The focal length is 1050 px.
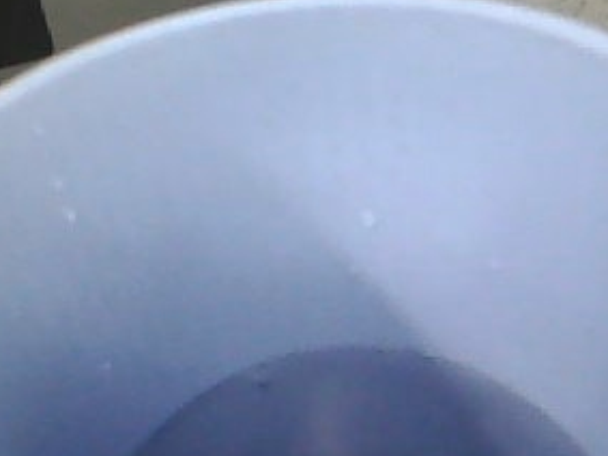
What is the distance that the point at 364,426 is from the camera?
126mm

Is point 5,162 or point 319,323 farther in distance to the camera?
point 319,323

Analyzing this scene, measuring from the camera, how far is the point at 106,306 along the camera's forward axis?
116 millimetres

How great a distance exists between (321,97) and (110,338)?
36mm

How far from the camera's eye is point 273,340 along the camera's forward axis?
13.0 centimetres

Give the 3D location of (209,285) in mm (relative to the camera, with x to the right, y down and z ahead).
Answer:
(-11, 7, 124)

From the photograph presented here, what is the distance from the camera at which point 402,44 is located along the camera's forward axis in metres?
0.111

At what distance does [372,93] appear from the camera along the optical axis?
115 mm

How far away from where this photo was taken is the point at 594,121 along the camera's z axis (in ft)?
0.332

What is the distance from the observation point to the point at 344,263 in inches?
4.93

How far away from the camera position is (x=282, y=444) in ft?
0.414

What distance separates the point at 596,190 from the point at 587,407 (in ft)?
0.080

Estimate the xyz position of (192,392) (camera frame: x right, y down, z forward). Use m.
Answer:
(-0.014, 0.020, 0.128)

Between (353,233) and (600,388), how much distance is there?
3.3 centimetres

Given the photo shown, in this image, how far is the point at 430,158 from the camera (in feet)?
0.380

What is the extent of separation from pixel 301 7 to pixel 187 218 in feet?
0.087

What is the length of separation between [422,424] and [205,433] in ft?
0.086

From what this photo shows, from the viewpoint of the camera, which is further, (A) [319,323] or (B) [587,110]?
(A) [319,323]

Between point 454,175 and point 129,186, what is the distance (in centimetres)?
3.5

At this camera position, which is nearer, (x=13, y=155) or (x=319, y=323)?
(x=13, y=155)

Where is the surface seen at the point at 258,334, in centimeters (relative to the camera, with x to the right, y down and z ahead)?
(-0.6, 1.3, 12.9)
